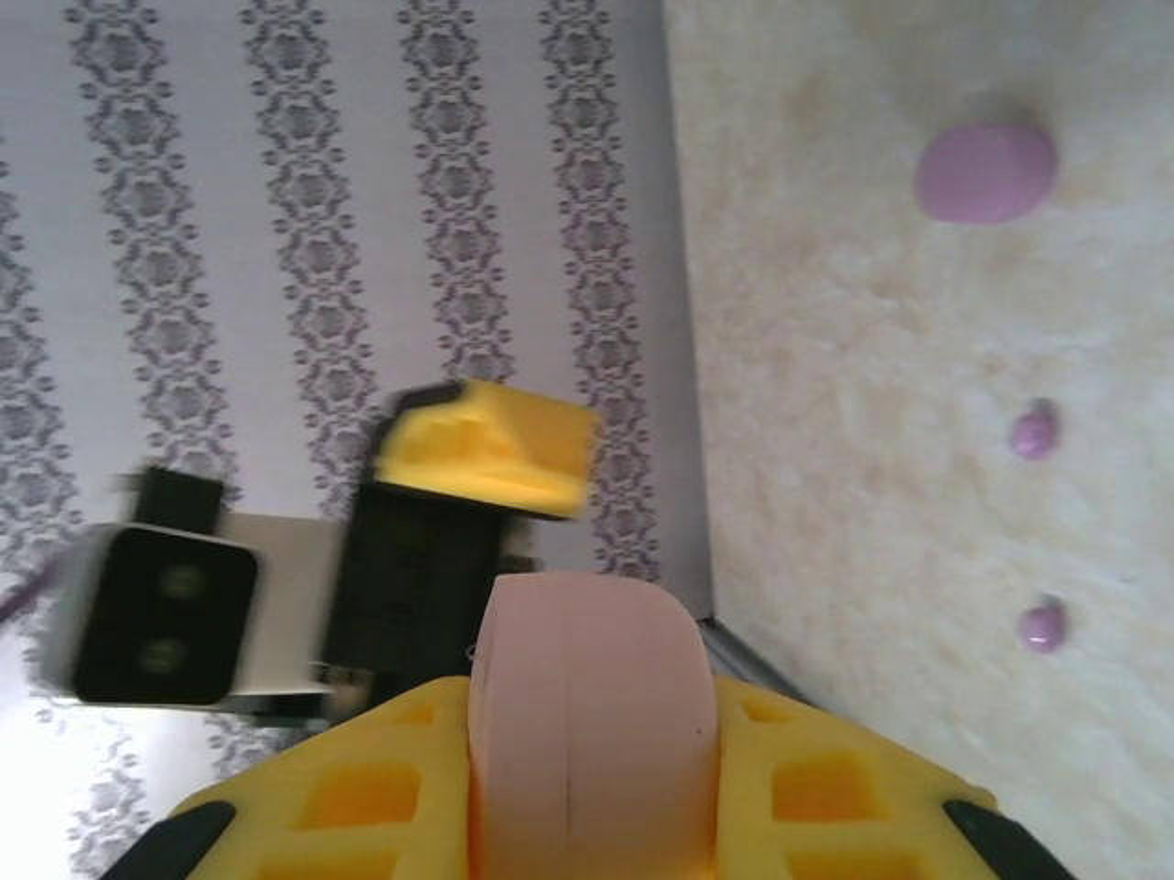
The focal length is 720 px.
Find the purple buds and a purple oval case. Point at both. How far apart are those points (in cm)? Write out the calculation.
Purple buds: at (1031, 435), depth: about 31.8 cm
Purple oval case: at (985, 169), depth: about 30.2 cm
Offset in the image plane: about 11.6 cm
Depth offset = 31.8 - 30.2 = 1.6 cm
Distance = sqrt(offset in the image plane^2 + depth offset^2) = sqrt(11.6^2 + 1.6^2) = 11.7 cm
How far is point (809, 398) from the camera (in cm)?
51.0
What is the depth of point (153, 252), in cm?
63.6
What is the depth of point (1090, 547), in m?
0.31
